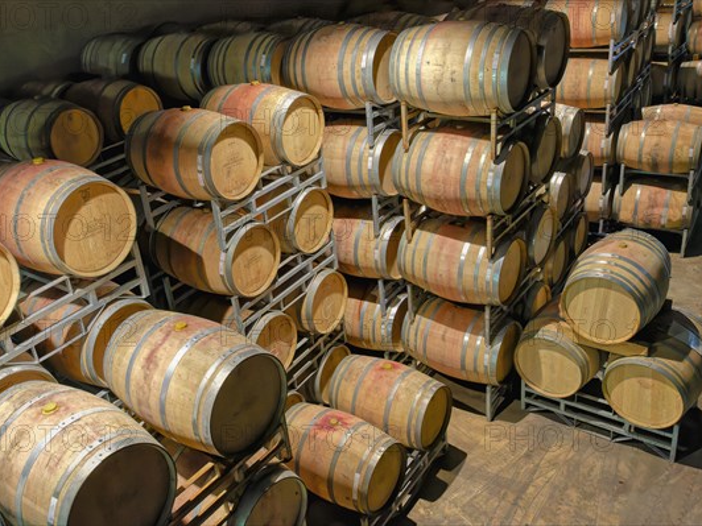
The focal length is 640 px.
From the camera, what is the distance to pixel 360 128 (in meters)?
6.29

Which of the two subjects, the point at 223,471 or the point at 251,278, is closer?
the point at 223,471

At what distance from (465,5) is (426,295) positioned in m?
4.59

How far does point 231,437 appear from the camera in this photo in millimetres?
3938

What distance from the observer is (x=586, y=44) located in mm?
8303

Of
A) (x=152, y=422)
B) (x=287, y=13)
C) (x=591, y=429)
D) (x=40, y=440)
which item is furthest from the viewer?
(x=287, y=13)

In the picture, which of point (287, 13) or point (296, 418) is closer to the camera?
point (296, 418)

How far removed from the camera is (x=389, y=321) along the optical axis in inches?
264

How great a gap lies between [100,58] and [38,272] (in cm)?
282

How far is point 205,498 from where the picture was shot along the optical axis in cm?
430

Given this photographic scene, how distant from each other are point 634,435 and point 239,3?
21.5 ft

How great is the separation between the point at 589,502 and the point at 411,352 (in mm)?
2164

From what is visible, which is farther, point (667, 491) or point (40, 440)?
point (667, 491)

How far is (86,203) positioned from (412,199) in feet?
9.83

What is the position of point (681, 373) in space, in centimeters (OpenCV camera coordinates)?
(282, 94, 549)

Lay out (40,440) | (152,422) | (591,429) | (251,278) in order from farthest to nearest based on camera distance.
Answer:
(591,429)
(251,278)
(152,422)
(40,440)

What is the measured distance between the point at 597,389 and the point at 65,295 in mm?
5328

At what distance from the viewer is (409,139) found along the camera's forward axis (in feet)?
19.8

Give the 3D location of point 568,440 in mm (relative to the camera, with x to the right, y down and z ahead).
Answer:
(2119, 1739, 6282)

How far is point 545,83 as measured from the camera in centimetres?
589

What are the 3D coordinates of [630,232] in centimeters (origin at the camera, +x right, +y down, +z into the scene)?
(262, -29, 605)

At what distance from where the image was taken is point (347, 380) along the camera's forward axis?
5.95m

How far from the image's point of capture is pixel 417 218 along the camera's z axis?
254 inches
